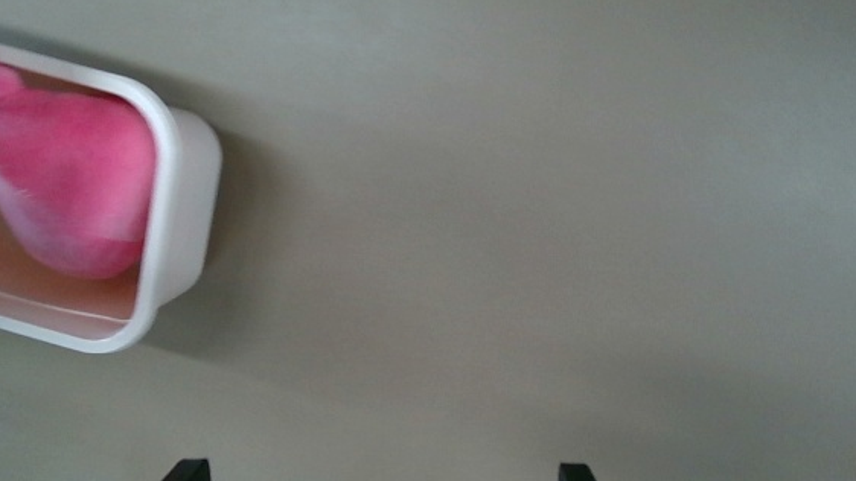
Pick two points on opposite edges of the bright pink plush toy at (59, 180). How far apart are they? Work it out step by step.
True size ≈ 15.1 cm
Edges: (47, 264), (73, 94)
Size in the image = √((73 − 47)² + (264 − 94)²) = 172 px
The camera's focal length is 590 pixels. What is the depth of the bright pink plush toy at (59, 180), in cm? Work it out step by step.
Depth = focal length × true size ÷ size in the image = 590 × 15.1 ÷ 172 = 51.8 cm
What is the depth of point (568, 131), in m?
0.564
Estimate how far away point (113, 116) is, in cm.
49.0
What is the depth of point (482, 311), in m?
0.606
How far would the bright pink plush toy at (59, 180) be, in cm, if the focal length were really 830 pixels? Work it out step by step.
Depth = focal length × true size ÷ size in the image = 830 × 15.1 ÷ 172 = 72.9 cm
